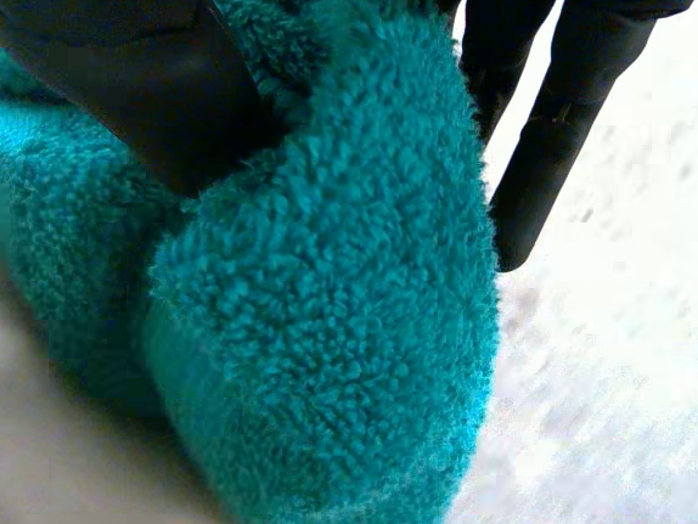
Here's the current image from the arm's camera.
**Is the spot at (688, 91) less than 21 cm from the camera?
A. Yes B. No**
B

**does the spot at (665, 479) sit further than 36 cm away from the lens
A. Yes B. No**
A

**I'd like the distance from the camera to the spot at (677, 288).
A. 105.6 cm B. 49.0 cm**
B

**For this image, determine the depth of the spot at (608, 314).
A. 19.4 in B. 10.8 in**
A

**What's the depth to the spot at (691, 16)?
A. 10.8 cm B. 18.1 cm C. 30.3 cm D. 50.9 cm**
D

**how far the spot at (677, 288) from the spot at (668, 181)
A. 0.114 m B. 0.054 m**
A

